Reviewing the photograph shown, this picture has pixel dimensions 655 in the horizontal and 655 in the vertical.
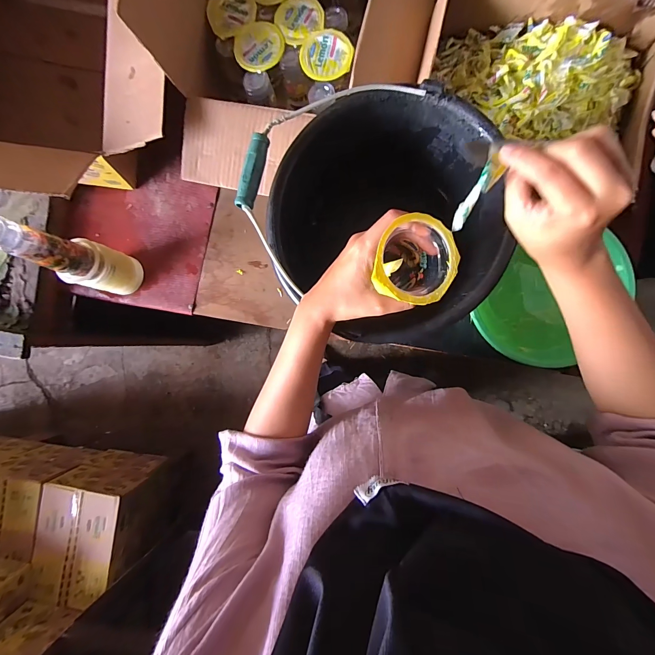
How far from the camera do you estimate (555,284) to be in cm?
27.8

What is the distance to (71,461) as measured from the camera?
3.504 ft

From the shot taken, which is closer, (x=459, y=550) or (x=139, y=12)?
(x=459, y=550)

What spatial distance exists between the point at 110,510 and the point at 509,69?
4.317 feet

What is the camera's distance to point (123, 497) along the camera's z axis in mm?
885

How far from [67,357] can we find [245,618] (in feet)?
4.90

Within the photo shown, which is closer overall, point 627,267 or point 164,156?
point 627,267

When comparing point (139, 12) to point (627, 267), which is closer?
point (139, 12)

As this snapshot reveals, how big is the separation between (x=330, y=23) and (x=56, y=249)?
1.684ft

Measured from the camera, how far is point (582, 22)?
467 millimetres

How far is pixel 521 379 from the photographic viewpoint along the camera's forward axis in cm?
119.1

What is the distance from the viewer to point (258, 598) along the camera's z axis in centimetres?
20.5

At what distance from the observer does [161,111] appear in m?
0.44

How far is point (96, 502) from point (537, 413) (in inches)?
58.15

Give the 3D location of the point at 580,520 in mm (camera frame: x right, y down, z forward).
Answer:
(167, 128, 210)

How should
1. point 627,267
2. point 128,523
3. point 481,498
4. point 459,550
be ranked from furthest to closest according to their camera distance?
point 128,523
point 627,267
point 481,498
point 459,550

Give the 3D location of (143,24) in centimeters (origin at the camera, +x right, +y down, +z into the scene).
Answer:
(-22.6, -37.1, 38.9)

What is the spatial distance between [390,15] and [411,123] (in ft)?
0.80

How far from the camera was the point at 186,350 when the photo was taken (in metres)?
1.28

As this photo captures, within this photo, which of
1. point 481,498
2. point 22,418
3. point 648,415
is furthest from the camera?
point 22,418

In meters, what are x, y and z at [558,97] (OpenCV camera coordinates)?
(0.338, -0.337, 0.464)

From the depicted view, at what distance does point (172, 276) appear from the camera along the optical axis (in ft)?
1.95

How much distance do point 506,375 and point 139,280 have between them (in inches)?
48.79
